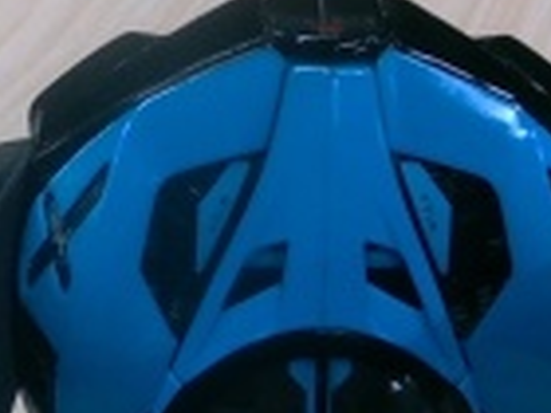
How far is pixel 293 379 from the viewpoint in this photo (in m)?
0.08

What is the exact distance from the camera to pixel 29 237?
0.274 feet

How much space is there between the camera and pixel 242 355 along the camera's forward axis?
0.08 m

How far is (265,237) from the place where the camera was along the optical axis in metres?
0.08

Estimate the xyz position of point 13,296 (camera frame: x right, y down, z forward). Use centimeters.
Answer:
(-2.6, 0.9, 8.5)

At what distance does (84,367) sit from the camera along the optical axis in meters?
0.08

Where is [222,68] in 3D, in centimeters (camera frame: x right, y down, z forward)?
(-0.5, -1.3, 7.7)

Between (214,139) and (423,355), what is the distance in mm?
27

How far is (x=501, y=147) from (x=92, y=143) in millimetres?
38

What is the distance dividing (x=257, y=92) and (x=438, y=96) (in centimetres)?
1.6

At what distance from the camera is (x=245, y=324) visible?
7.8 cm

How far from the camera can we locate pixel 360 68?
0.08 meters

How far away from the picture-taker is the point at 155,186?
0.08m

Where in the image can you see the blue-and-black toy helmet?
(324,261)
